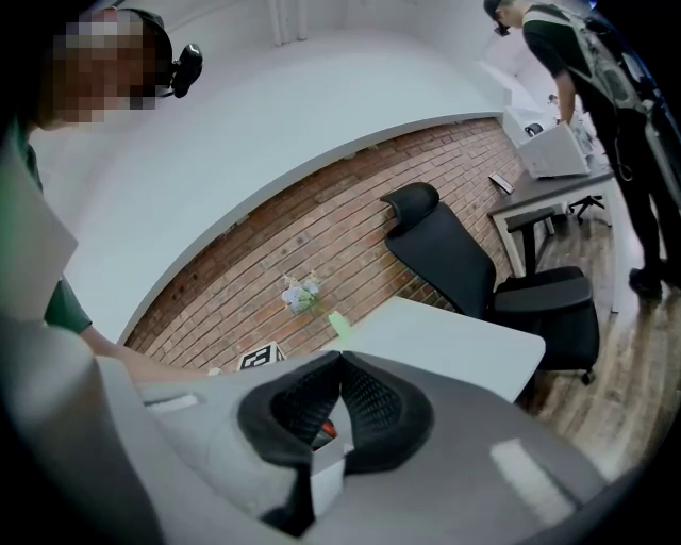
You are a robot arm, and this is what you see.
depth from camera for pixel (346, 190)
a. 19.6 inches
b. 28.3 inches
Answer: b
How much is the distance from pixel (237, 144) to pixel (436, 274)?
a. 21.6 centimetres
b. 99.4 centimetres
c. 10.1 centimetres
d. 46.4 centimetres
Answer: b
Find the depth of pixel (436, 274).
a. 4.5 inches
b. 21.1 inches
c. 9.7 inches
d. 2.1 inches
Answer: b
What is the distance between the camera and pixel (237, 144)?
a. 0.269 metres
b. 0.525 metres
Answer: b
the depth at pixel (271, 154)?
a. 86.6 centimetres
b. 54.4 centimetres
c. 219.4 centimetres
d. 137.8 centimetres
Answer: b
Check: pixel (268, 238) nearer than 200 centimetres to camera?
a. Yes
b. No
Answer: a
